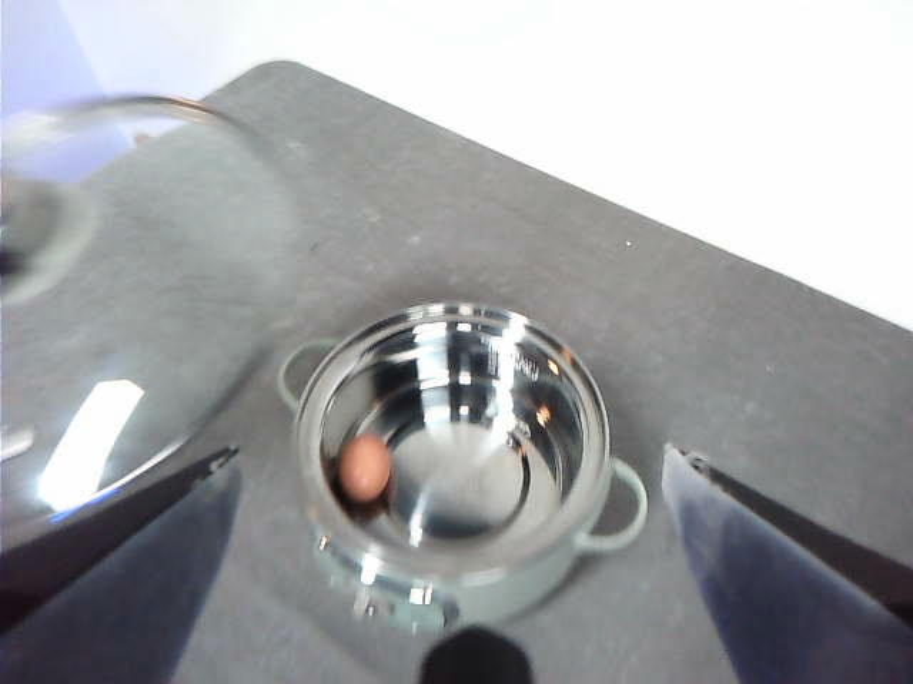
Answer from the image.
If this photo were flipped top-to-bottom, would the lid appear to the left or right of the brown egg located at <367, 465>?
left
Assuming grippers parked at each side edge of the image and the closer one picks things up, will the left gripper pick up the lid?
yes
